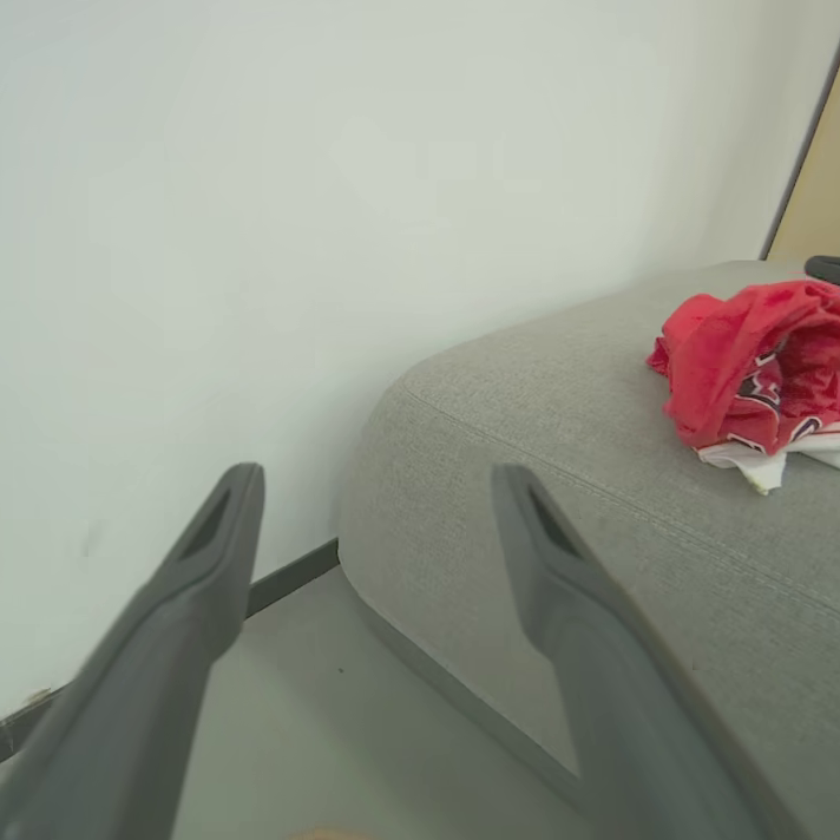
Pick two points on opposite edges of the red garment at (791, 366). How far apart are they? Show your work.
True span ≈ 10.2 cm
Edge pixels: (778, 451), (806, 280)
Apparent span = √((806 − 778)² + (451 − 280)²) = 173 px
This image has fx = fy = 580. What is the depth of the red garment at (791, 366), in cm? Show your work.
Distance = focal length × true span / apparent span = 580 × 10.2 / 173 = 34.2 cm
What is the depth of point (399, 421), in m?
0.483
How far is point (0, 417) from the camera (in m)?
0.383
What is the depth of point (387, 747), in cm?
54.2
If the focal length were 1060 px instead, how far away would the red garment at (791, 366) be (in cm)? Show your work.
Distance = focal length × true span / apparent span = 1060 × 10.2 / 173 = 62.5 cm
